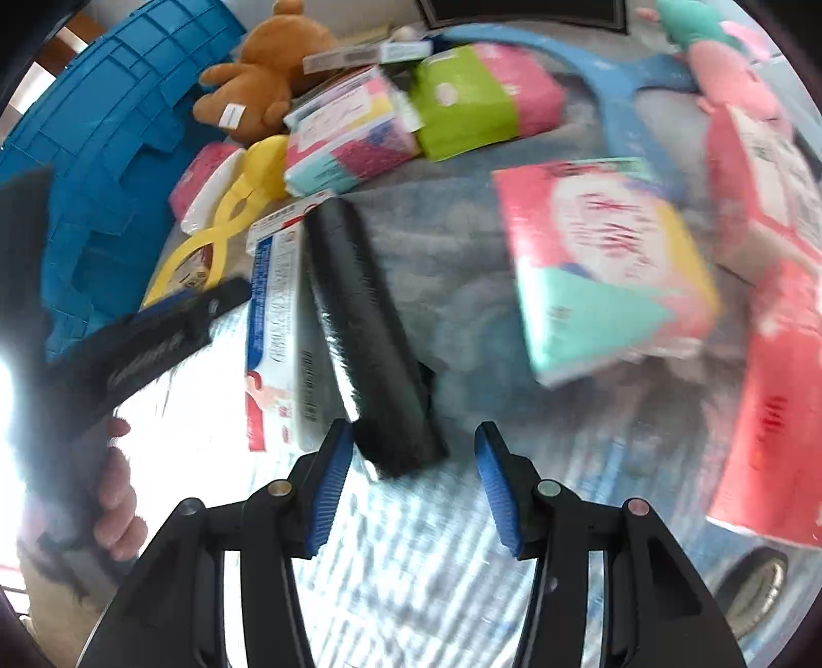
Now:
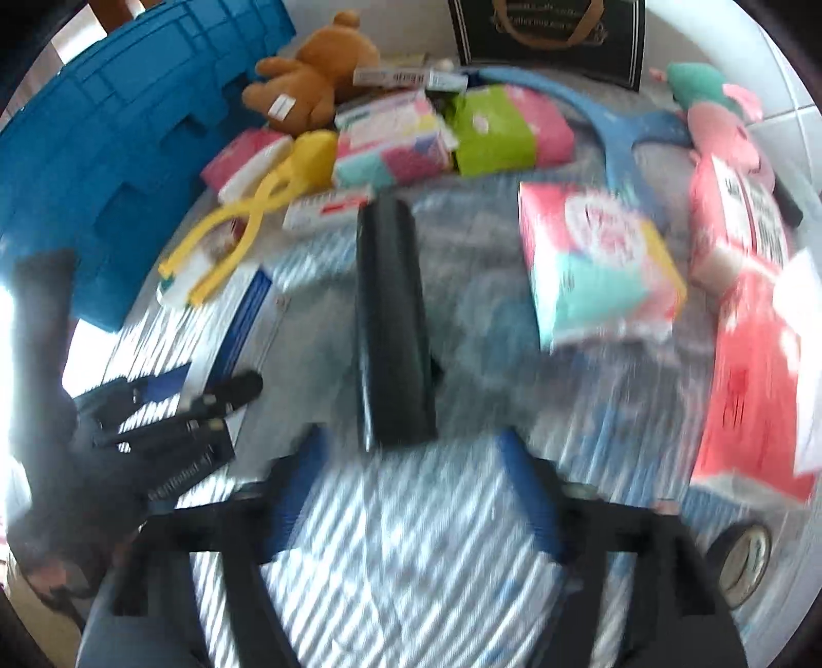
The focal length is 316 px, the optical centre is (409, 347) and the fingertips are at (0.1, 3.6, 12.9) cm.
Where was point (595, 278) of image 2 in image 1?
[598, 303]
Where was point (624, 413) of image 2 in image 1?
[636, 446]
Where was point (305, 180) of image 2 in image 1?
[265, 194]
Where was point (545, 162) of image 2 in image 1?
[531, 129]
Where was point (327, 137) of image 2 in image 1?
[279, 141]
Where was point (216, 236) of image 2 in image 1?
[187, 269]
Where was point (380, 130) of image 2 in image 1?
[330, 124]
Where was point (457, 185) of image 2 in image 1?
[427, 174]
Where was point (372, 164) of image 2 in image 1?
[326, 165]
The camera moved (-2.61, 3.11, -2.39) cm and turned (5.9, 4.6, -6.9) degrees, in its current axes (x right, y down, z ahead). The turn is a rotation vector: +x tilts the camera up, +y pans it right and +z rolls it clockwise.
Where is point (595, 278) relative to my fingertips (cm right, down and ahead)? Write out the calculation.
Same point in image 1: (598, 303)
Lens distortion: too large to triangulate
Estimated depth ≈ 11.4 cm
Right of the camera ≈ 7.8 cm
Down from the camera ≈ -2.9 cm
Offset = (right, down, depth) − fingertips = (7.8, -2.9, 11.4) − (0.1, 3.6, 12.9) = (7.7, -6.5, -1.5) cm
Would closing now pinch that exact spot? no
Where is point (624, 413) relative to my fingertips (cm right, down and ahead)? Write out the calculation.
Same point in image 1: (636, 446)
Lens distortion: too large to triangulate
Estimated depth ≈ 13.0 cm
Right of the camera ≈ 10.9 cm
Down from the camera ≈ 3.4 cm
Offset = (right, down, depth) − fingertips = (10.9, 3.4, 13.0) − (0.1, 3.6, 12.9) = (10.8, -0.2, 0.1) cm
Would closing now pinch that exact spot? no
